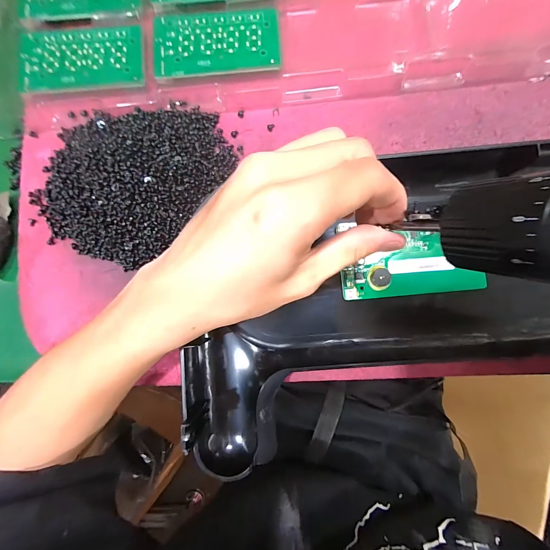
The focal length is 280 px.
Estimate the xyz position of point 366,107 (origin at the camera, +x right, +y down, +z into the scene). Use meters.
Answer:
(0.077, -0.140, 0.236)

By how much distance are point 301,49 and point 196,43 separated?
0.088 meters

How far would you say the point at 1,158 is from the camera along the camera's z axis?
25.1cm

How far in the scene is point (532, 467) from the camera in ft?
1.443

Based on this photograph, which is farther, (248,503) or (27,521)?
(248,503)

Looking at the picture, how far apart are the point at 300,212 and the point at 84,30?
0.953 ft

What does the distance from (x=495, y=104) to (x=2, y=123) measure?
0.422 metres

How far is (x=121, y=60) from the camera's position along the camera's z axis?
23.8cm

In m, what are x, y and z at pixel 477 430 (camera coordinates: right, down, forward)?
(0.369, 0.284, 0.513)

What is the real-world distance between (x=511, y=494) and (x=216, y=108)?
69.0 cm

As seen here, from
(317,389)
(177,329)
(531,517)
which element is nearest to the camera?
(177,329)

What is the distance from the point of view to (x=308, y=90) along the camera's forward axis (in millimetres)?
237

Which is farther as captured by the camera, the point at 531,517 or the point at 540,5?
the point at 531,517

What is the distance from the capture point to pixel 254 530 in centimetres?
25.4

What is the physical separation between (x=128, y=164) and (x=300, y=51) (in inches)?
6.78

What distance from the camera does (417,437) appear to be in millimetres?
369

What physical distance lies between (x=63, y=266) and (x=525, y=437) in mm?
673

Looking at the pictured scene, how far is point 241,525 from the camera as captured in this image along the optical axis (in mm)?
256

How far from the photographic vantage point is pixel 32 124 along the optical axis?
0.799 ft

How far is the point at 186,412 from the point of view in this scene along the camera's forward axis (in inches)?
7.15

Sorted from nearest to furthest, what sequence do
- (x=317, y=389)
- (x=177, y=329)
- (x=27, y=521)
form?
(x=177, y=329), (x=27, y=521), (x=317, y=389)

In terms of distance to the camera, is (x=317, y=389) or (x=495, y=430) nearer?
(x=317, y=389)

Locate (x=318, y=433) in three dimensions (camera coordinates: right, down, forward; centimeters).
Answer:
(5.5, 20.1, 35.7)
